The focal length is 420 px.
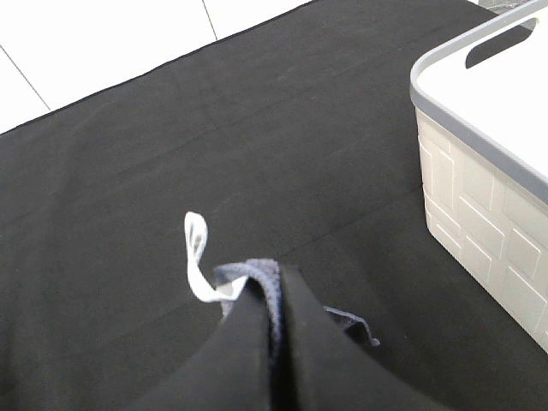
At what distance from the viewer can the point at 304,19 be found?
3.075 ft

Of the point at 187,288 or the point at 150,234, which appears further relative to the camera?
the point at 150,234

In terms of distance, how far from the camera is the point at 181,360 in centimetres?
46.8

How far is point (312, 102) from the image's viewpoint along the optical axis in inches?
28.70

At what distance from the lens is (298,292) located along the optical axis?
0.099 m

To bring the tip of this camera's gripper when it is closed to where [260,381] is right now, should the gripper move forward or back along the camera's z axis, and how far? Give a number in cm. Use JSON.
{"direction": "back", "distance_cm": 5.4}

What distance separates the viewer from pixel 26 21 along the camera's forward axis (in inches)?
32.61

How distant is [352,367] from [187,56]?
3.152ft

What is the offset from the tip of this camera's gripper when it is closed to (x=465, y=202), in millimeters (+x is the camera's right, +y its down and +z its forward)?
(176, -17, 267)

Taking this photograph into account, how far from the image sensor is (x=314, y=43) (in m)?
0.857

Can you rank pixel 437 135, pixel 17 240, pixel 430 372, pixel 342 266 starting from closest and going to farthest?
pixel 437 135
pixel 430 372
pixel 342 266
pixel 17 240

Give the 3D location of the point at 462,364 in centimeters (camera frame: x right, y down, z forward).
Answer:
(17.9, 16.7, 40.1)

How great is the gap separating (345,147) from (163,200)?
0.288 m

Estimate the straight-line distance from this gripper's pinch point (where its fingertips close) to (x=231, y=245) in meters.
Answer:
0.445

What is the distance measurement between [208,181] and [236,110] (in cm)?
17.6

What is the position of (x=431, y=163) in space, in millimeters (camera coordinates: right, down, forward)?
(153, -22, 409)

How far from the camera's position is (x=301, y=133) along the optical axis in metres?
0.681

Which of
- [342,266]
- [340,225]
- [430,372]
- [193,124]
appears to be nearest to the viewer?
[430,372]

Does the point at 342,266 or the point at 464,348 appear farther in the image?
the point at 342,266

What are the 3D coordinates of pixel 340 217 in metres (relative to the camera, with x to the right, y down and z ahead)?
(0.089, 0.040, 0.550)

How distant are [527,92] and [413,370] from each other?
12.57 inches

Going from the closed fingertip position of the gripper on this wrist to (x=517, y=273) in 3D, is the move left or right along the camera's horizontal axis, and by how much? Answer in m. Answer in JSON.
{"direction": "right", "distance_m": 0.211}

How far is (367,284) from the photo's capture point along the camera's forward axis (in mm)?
477

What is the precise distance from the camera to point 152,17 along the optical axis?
2.960 ft

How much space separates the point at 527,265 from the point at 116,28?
2.814 ft

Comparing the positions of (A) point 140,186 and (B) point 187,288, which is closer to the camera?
(B) point 187,288

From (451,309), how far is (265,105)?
1.512 ft
